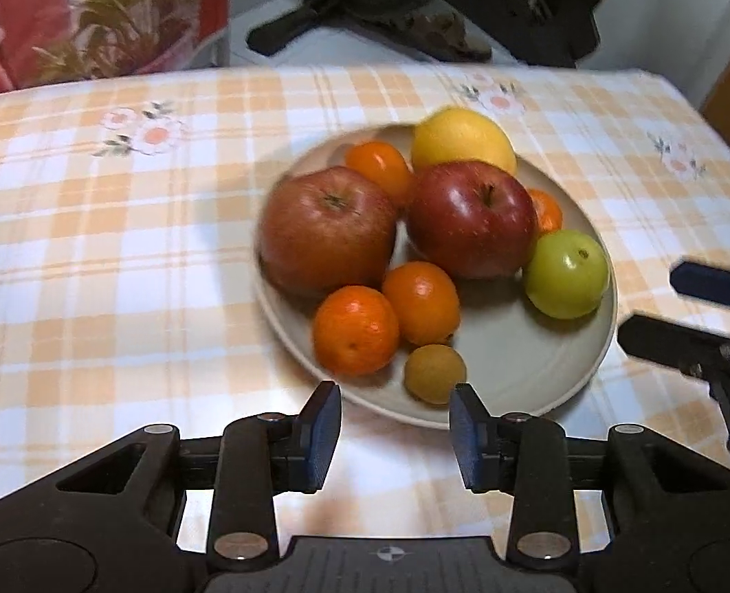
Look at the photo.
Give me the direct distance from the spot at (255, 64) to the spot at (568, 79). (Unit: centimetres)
That's roughly 95.4 centimetres.
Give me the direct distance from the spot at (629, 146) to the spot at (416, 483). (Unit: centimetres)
That's roughly 34.0 centimetres.
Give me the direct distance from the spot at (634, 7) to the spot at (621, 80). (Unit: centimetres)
That's roughly 89.0 centimetres.
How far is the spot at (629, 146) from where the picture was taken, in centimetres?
38.7 centimetres.
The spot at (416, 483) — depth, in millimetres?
It's 220 millimetres away.
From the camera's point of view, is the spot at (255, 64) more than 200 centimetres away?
No
